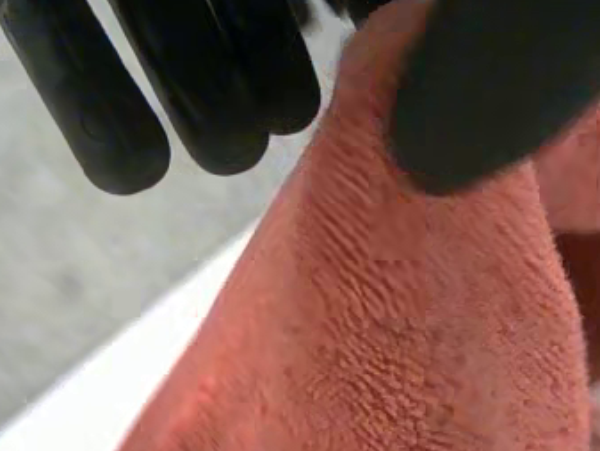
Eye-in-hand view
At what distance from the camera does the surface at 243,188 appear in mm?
833
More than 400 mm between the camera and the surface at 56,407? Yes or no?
Yes
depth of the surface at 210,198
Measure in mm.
805
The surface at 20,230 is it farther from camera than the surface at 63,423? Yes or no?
Yes
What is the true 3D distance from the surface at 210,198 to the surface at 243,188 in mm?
46
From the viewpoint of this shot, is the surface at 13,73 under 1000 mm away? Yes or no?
Yes
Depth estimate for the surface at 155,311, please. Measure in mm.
725
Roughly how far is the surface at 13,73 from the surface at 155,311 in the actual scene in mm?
274
